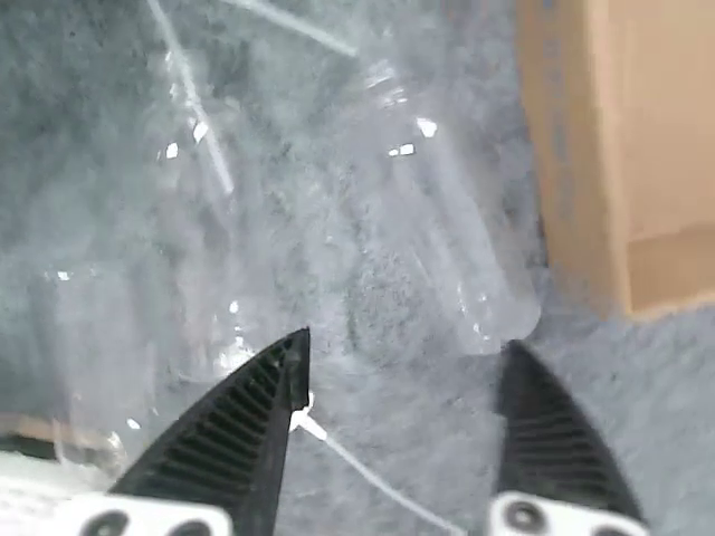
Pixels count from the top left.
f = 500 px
Question: How much distance lies between the spot at (223, 141) and the spot at (72, 40), point to point?
(a) 0.6 cm (b) 6.1 cm (c) 2.8 cm (d) 1.3 cm
Answer: (b)

Question: How much distance lies between the spot at (637, 49) and the spot at (552, 99), point to point?
(a) 5.5 cm (b) 8.8 cm (c) 3.5 cm
Answer: (a)

Question: How much distance lies between the spot at (159, 102) and the spot at (225, 300), point to point?
(a) 1.2 cm (b) 8.1 cm (c) 2.3 cm (d) 4.3 cm
Answer: (b)

Question: Which one's nearer, the spot at (223, 141) or the spot at (363, 478)?
(a) the spot at (363, 478) (b) the spot at (223, 141)
Answer: (b)

